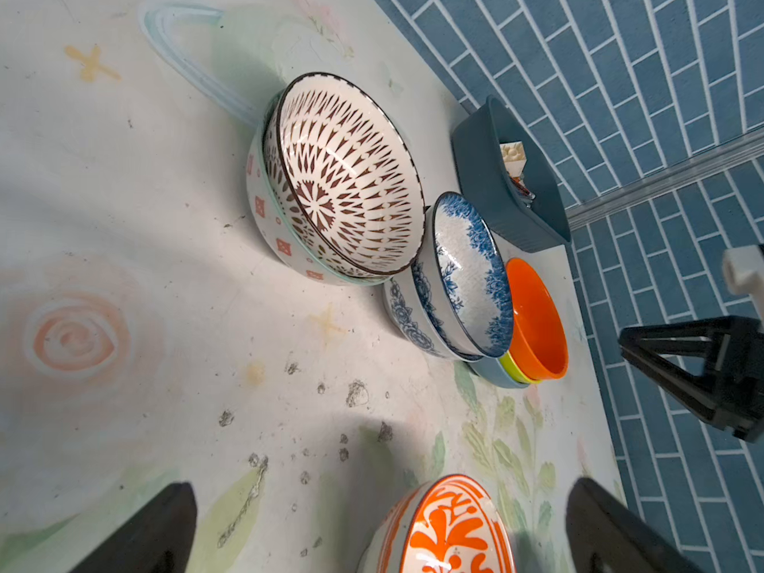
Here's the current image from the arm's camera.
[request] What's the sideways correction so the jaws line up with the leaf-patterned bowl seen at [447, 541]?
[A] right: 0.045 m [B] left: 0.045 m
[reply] A
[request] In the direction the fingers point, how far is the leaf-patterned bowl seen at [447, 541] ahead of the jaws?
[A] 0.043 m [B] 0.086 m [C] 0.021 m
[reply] B
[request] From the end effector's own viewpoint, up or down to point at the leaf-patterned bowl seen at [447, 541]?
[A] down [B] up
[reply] A
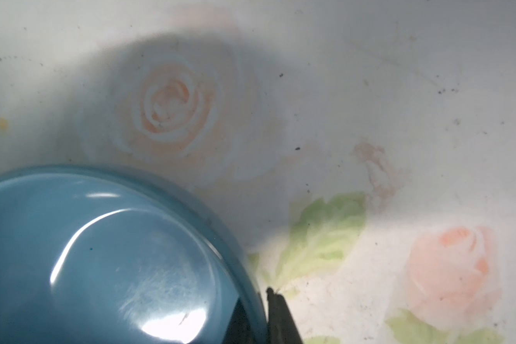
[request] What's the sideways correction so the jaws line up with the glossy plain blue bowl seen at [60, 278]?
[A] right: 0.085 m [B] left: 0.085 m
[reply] B
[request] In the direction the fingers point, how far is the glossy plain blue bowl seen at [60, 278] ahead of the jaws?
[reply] 0.017 m
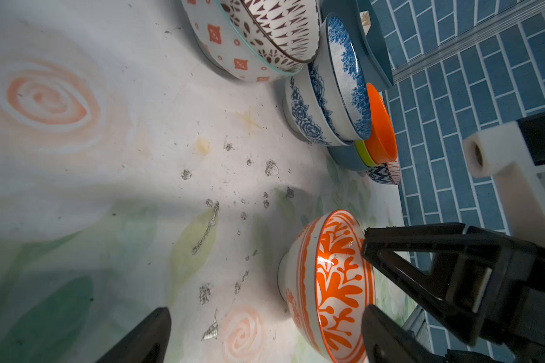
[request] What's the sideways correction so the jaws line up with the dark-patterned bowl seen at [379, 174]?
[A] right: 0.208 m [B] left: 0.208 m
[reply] A
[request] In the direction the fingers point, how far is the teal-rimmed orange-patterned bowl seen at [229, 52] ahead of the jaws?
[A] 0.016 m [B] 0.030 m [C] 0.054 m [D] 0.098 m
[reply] D
